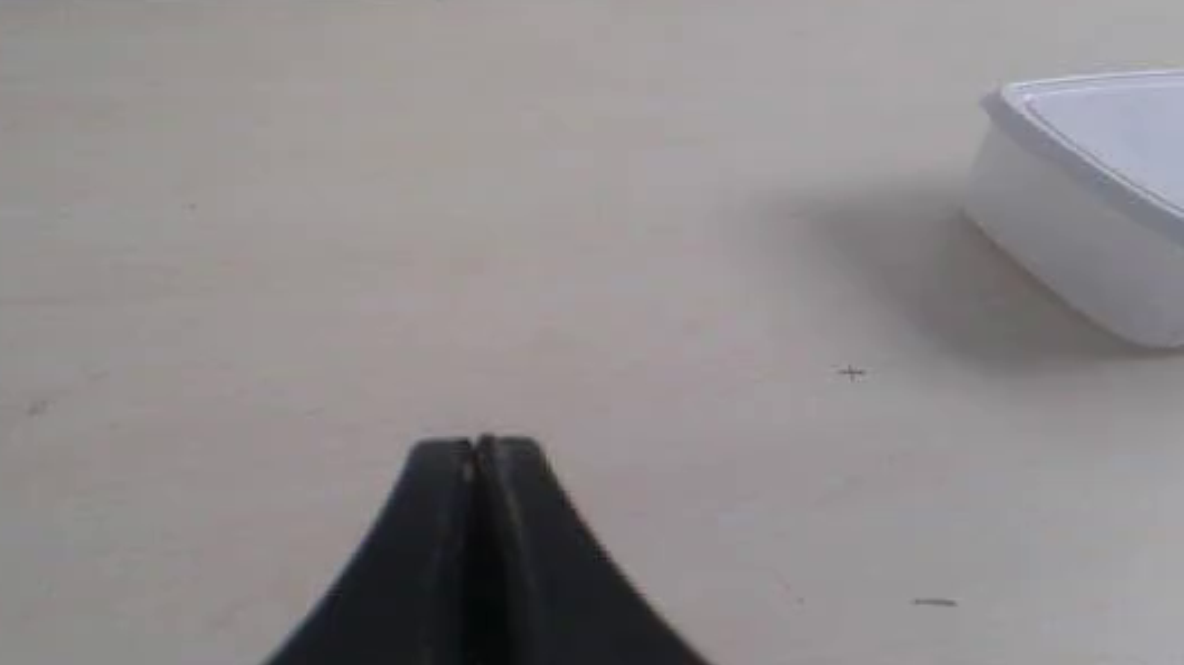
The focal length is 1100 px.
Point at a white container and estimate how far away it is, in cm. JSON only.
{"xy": [1095, 198], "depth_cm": 45.5}
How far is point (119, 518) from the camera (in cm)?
33.1
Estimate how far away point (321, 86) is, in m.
0.576
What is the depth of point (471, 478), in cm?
10.4
